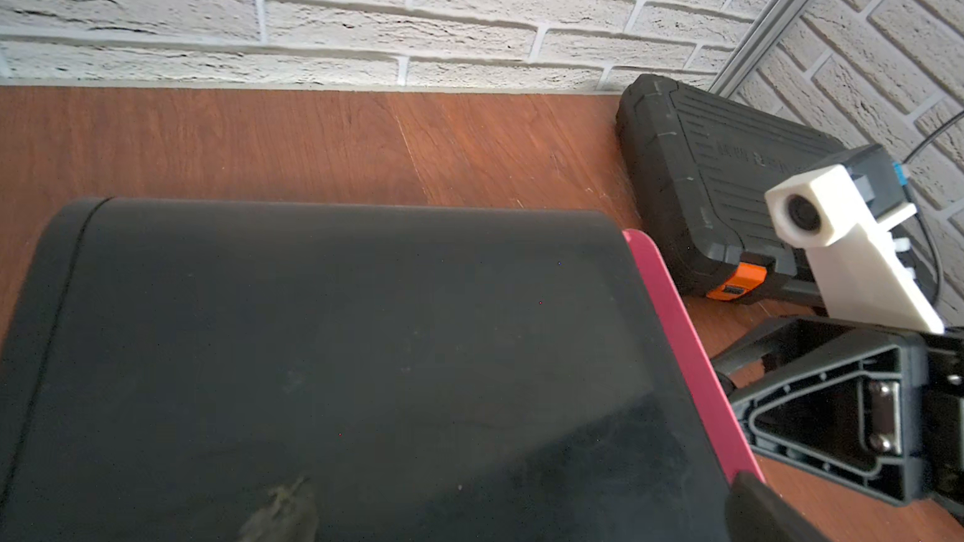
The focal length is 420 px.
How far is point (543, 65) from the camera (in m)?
0.56
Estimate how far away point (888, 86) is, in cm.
58.2
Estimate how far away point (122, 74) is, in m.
0.37
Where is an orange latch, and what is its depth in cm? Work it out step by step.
Pixel: (739, 280)
Edge pixels: (721, 300), (759, 266)
Size in pixels = sqrt((759 - 721)**2 + (300 - 266)**2) = 51 px
Physical size ~ 5.0 cm
Depth = focal length * physical size / size in pixels = 420 * 5.0 / 51 = 41.2 cm
